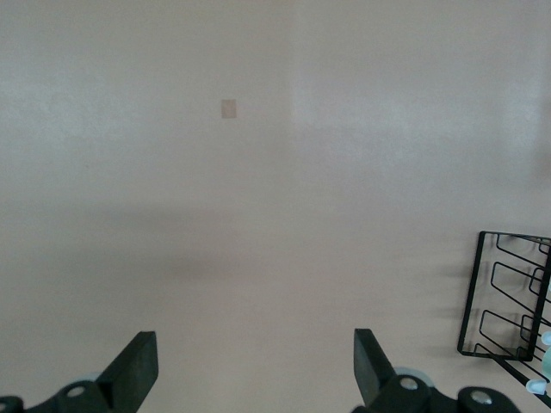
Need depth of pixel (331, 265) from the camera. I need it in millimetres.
Estimated at 578 millimetres.
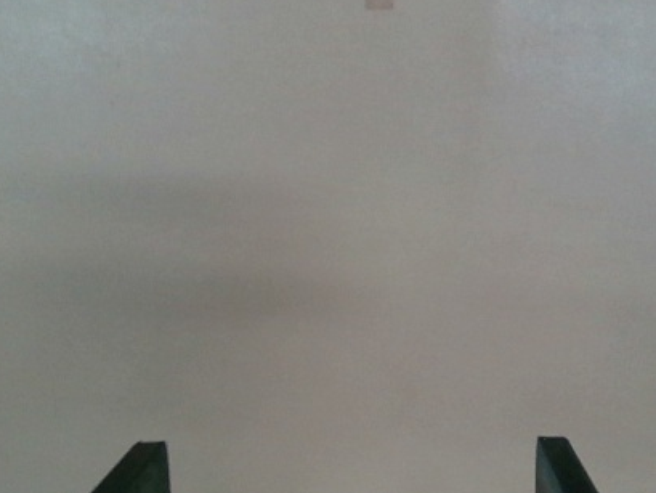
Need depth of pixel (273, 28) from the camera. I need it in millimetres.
Estimated at 530 millimetres.
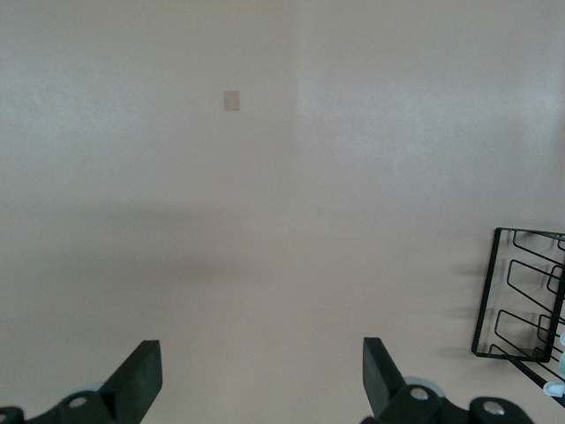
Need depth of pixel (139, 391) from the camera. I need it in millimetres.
Estimated at 128 millimetres.
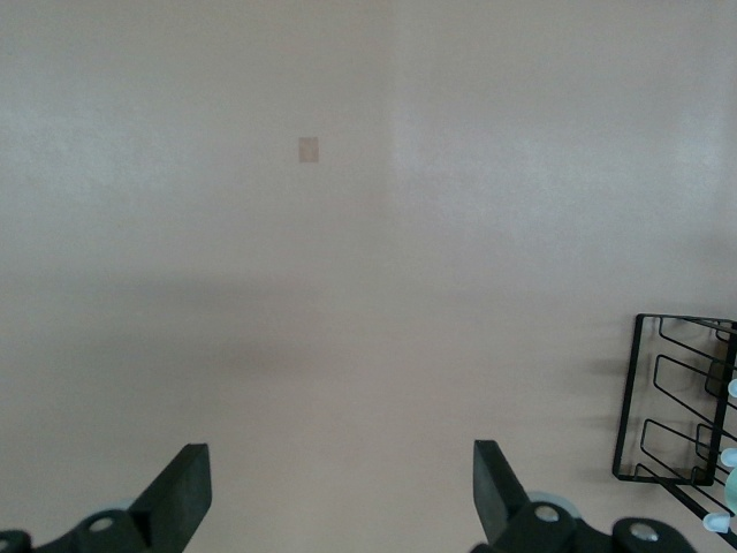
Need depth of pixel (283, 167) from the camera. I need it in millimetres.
Estimated at 547 millimetres.
